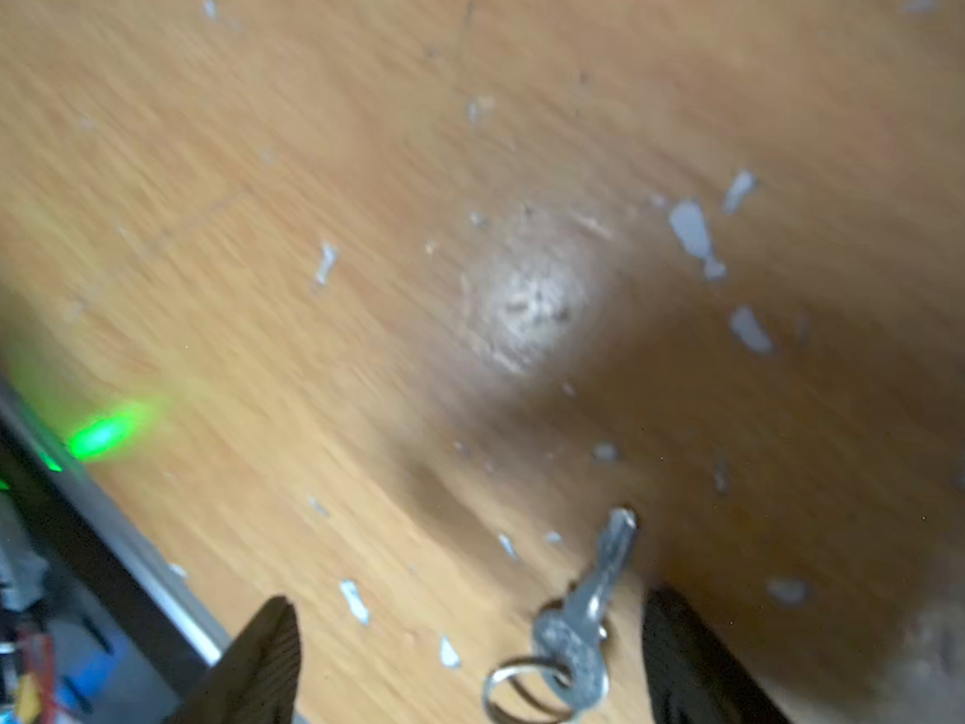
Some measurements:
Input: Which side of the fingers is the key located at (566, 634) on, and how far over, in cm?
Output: About 2 cm right, I think.
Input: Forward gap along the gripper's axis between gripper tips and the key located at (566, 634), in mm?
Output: 7 mm from the fingertips.
